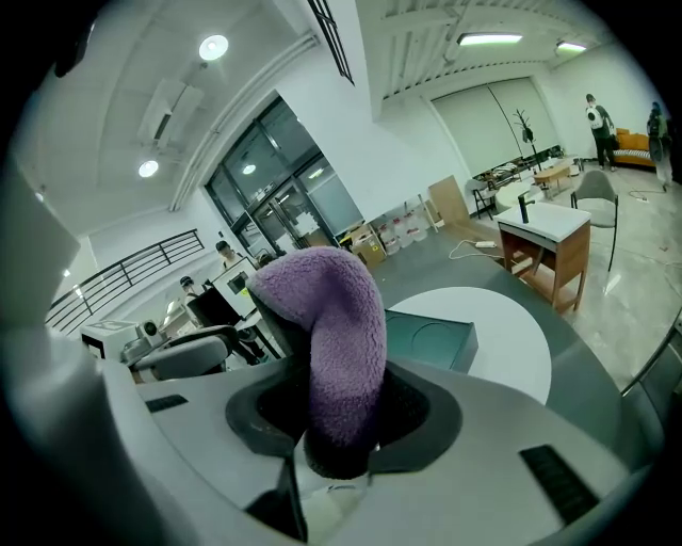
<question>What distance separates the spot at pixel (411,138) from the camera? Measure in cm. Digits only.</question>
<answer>238</answer>
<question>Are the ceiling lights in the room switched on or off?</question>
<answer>Switched on</answer>
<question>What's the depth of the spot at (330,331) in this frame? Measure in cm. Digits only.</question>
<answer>8</answer>
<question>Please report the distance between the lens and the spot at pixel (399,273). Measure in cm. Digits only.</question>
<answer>215</answer>
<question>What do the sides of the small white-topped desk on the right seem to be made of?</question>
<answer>Brown wood</answer>
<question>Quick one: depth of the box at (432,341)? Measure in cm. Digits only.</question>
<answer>28</answer>
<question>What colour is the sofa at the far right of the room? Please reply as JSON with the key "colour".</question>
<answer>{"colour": "orange"}</answer>
